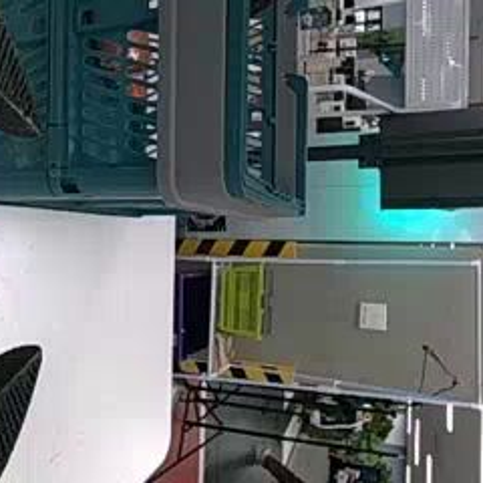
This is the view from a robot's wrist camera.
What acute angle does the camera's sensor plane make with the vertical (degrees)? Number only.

15

